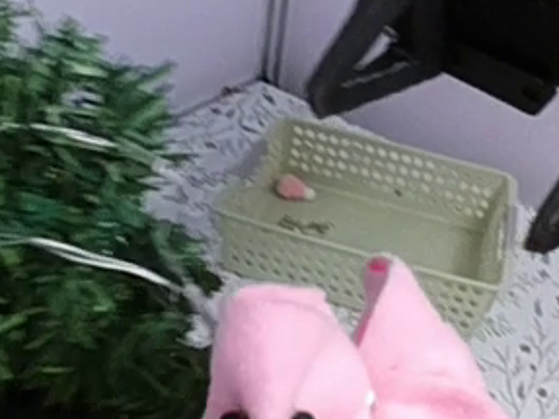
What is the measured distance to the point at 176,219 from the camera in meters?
0.744

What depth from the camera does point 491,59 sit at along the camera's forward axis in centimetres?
24.8

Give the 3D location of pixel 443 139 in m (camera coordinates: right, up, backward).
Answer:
(0.239, 0.099, -0.947)

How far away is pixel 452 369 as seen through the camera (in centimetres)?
12.6

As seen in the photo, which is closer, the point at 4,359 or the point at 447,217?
the point at 4,359

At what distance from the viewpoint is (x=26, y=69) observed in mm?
196

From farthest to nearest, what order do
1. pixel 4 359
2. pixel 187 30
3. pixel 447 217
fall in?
pixel 187 30 > pixel 447 217 > pixel 4 359

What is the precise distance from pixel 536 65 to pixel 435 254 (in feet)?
1.703

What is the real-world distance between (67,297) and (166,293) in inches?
1.16

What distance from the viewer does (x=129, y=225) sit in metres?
0.202

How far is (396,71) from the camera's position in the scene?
9.78 inches

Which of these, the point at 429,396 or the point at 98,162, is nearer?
the point at 429,396

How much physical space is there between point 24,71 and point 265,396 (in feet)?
0.493

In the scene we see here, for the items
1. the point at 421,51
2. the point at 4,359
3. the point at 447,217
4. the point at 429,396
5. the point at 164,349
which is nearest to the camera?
the point at 429,396

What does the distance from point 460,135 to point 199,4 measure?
16.31 inches

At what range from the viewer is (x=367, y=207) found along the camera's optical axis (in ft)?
2.612

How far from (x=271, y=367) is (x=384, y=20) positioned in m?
0.168

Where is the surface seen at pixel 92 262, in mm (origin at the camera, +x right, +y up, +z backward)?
(-50, -15, -173)

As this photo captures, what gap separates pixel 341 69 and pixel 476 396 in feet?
0.433

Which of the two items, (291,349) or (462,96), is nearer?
(291,349)

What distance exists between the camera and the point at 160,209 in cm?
75.3

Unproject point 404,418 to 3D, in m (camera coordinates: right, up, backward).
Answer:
(0.023, -0.038, -0.117)

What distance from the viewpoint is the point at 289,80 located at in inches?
42.78
